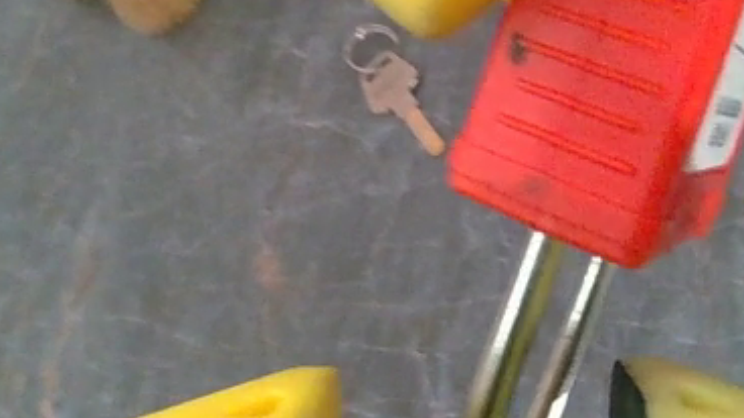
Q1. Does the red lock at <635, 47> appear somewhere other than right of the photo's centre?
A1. no

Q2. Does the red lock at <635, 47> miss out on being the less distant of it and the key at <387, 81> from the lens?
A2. no

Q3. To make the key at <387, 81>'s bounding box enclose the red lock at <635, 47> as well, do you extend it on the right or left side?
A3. right

